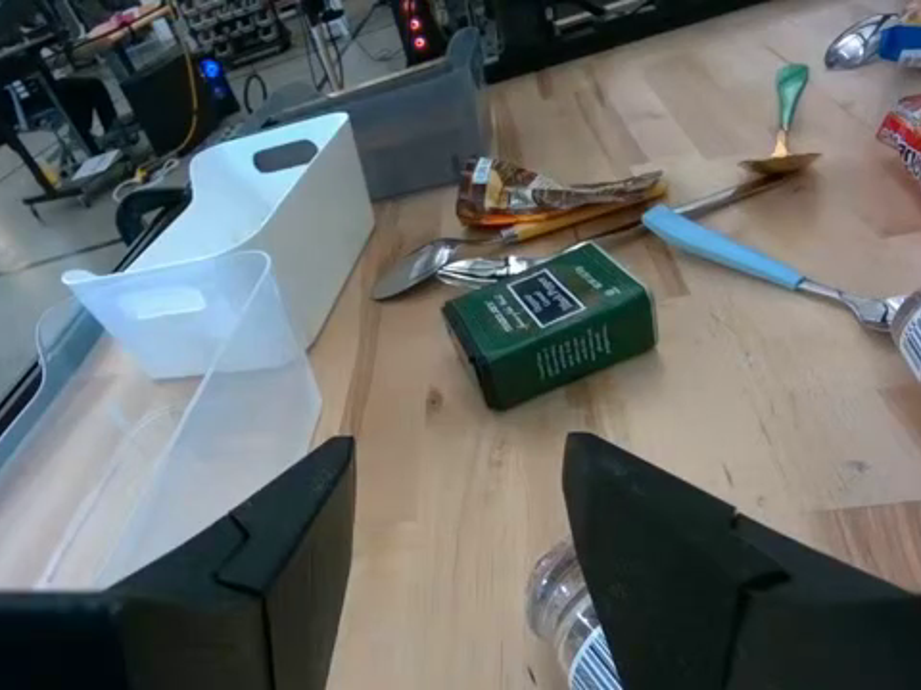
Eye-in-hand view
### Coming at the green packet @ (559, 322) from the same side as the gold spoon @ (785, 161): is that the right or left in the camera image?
right

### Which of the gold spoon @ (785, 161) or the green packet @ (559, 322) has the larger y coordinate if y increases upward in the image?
the gold spoon

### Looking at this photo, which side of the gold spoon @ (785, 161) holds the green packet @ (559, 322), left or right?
left

